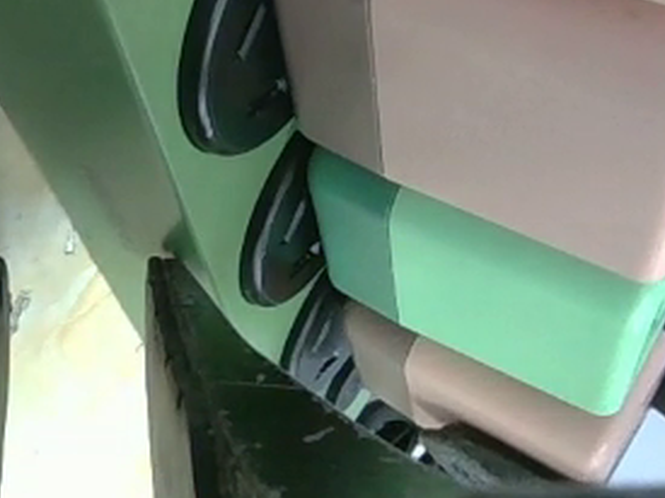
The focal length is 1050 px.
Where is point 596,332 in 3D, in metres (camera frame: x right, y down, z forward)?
(0.031, 0.010, 0.141)

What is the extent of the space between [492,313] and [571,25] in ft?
0.205

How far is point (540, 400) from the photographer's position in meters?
0.175

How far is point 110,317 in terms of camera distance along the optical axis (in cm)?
19.0

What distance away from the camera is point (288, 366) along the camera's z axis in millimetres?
187

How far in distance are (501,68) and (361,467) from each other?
41mm

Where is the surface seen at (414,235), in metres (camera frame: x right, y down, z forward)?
(0.010, -0.002, 0.143)

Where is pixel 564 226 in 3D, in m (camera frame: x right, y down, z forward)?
(0.024, -0.003, 0.120)

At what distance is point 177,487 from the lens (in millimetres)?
108

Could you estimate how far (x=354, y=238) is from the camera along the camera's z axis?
0.502 ft

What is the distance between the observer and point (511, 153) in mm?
113

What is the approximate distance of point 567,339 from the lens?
14.7 centimetres

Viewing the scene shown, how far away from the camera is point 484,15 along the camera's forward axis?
3.83 inches

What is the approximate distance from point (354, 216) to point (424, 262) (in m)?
0.011

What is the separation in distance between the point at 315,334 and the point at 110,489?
7.1 centimetres

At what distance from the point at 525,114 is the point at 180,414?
0.044 m

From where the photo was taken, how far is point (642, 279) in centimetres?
12.2

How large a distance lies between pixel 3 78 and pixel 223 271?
1.66 inches
